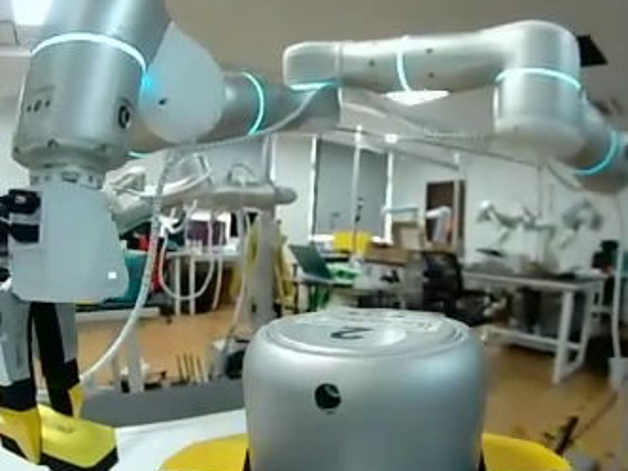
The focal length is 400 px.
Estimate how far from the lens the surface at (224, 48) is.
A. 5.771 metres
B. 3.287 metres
B. 3.287 metres
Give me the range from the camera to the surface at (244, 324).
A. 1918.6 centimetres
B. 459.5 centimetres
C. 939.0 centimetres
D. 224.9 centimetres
D. 224.9 centimetres
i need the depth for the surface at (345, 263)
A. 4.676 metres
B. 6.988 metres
A. 4.676 metres
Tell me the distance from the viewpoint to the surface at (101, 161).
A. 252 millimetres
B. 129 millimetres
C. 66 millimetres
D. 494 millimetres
A. 252 millimetres
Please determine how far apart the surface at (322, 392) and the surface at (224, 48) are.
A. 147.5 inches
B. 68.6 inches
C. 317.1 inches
A. 147.5 inches
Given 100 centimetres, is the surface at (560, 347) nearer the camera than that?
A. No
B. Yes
A. No
